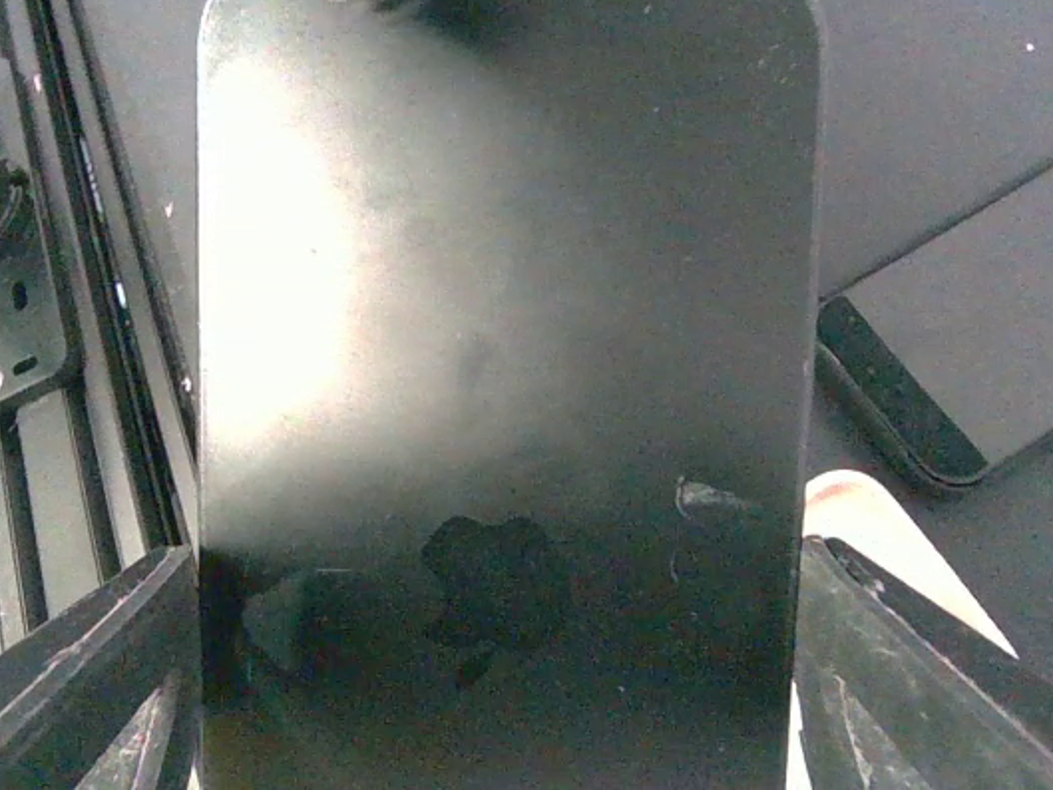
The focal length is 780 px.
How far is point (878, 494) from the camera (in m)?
0.23
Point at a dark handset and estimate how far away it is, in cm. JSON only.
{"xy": [988, 315], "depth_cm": 25.0}
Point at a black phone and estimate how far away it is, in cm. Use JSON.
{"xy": [498, 291], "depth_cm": 8.9}
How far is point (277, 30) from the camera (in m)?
0.09
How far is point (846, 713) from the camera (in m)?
0.08
